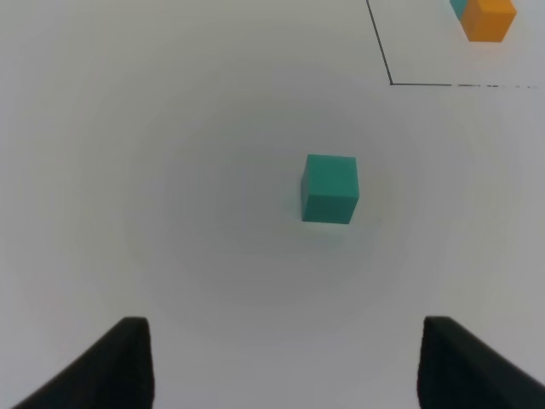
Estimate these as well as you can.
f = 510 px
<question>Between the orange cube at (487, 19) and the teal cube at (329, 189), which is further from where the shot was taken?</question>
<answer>orange cube</answer>
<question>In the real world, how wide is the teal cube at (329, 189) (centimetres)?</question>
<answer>4.6</answer>
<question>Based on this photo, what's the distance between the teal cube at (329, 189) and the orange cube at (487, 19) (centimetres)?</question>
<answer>33.2</answer>
